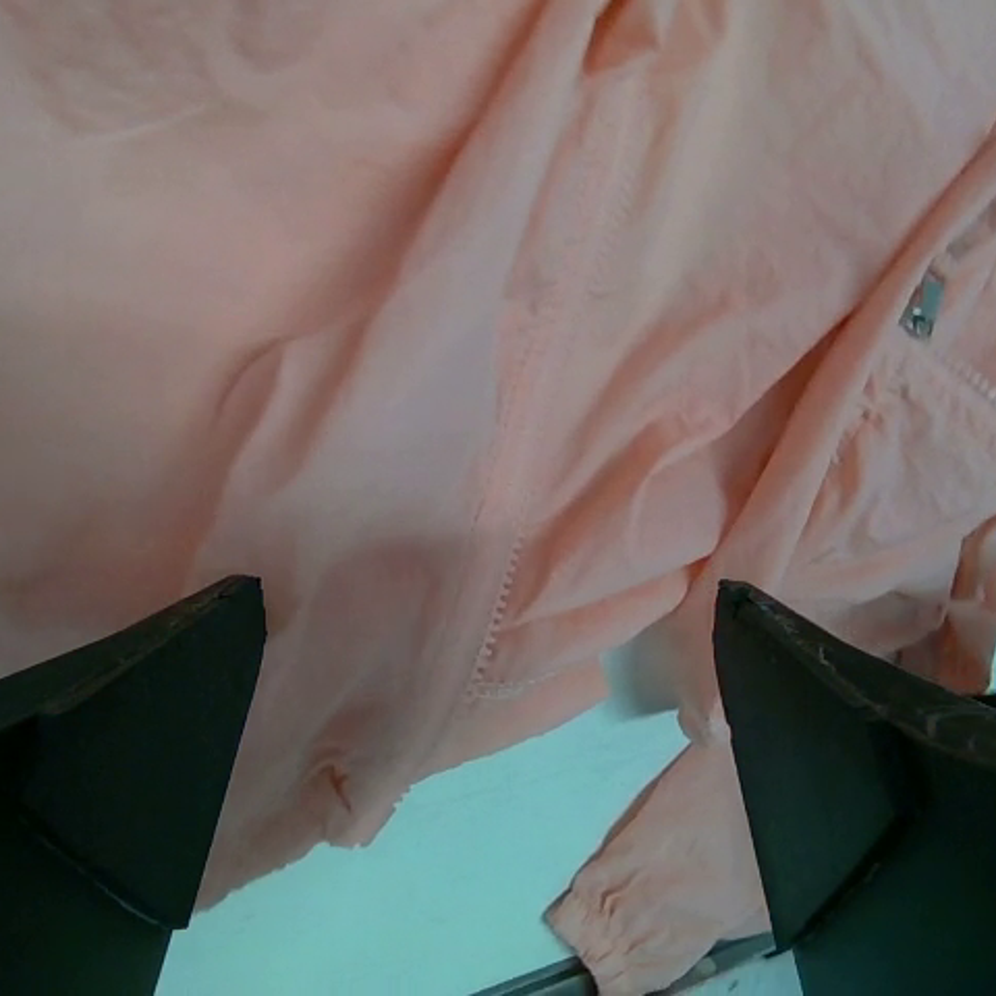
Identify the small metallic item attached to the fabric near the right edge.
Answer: A zip pull.
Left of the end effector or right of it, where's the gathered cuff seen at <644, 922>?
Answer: Should be right.
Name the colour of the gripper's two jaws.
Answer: Black.
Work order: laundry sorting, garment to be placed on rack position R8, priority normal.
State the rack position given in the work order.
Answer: The rack position is R8.
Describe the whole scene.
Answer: A crumpled pink garment, with a zipped part and an elasticated sleeve end, is spread over a pale blue-green surface. Two dark gripper jaws reach in from the lower left and lower right.
